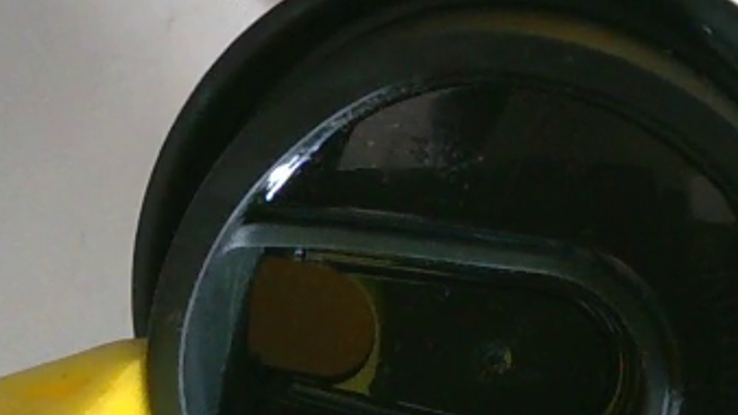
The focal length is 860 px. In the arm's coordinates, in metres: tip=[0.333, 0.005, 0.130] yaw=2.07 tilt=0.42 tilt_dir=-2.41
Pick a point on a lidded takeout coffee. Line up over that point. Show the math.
Lidded takeout coffee: pixel (512, 326)
Where the gripper would land: (499, 389)
Gap right in the image ~ 0.001 m
Gap up in the image ~ 0.008 m
Image right, in the arm's axes = (cos(yaw), sin(yaw)) = (cos(2.07), sin(2.07)) = (-0.479, 0.878)
Image up, in the arm's axes = (-sin(yaw), cos(yaw)) = (-0.878, -0.479)
Move = gap right * image right + gap up * image up = 0.001 * (-0.479, 0.878) + 0.008 * (-0.878, -0.479) = (-0.008, -0.003) m
New position = tip + move = (0.333, 0.005) + (-0.008, -0.003) = (0.325, 0.002) m
Distance to move = sqrt((-0.008)**2 + (-0.003)**2) = 0.009 m
Lined up before the move (within 0.02 m)? 0.009 < 0.02, so yes
